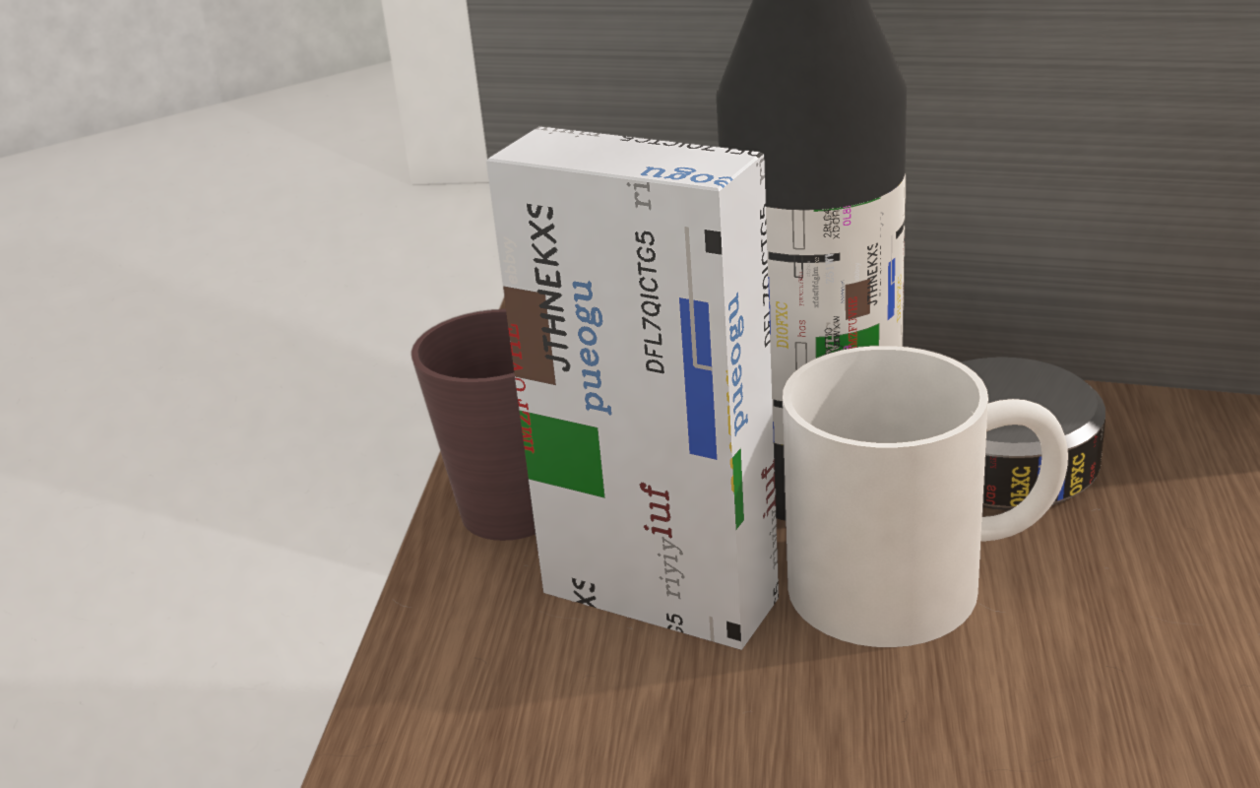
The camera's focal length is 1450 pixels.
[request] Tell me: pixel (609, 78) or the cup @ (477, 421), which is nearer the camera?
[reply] the cup @ (477, 421)
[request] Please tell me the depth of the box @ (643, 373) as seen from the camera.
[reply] about 52.9 centimeters
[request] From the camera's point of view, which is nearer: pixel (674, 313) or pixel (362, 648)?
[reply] pixel (674, 313)
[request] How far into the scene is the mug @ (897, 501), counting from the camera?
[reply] about 53.3 centimeters
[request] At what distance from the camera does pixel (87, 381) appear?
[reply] about 242.4 centimeters
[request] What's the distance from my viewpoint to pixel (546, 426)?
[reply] about 56.5 centimeters
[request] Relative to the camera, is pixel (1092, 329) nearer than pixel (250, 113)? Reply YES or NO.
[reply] YES
